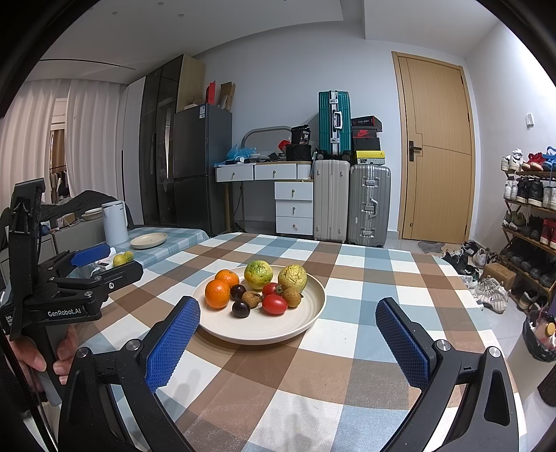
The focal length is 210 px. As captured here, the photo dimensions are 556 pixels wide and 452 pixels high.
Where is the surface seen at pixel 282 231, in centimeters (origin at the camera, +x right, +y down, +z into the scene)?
(-5.5, -8.4, 207.9)

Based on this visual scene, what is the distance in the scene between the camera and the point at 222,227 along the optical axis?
2393 mm

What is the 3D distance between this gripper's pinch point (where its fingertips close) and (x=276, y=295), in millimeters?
179

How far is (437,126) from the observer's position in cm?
167.2

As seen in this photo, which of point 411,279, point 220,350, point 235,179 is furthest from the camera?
point 235,179

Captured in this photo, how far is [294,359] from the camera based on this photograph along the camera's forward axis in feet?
0.71

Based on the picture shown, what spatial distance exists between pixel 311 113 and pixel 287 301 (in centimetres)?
228.3

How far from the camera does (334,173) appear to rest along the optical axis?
5.662ft

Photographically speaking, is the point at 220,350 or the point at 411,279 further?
the point at 411,279

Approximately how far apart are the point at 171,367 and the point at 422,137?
2552 millimetres

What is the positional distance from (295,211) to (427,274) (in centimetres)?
162.5

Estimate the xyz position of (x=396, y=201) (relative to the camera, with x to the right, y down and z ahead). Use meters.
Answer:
(1.169, -0.423, 2.069)

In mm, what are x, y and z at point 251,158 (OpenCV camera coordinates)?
(-387, -862, 2099)

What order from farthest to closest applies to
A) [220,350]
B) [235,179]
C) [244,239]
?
[235,179]
[244,239]
[220,350]

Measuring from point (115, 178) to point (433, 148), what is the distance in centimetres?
443.9

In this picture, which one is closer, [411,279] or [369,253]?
[411,279]

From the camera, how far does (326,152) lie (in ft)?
5.85

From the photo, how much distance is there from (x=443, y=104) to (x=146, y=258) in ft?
9.71

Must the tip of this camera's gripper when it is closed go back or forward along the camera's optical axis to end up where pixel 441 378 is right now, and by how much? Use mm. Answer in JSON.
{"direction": "back", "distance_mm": 86}

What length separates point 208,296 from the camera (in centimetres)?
29.2

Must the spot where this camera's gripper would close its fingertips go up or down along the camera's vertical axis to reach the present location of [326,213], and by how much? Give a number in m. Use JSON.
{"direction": "up", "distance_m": 0.274}

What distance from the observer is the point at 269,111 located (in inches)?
84.71

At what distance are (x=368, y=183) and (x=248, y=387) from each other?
174.3 centimetres

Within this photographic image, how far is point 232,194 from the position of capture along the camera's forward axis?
2404 millimetres

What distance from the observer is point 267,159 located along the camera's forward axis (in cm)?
208.2

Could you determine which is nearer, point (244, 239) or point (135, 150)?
point (244, 239)

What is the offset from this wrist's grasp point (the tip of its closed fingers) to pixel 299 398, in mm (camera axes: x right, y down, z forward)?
(10, 116, 35)
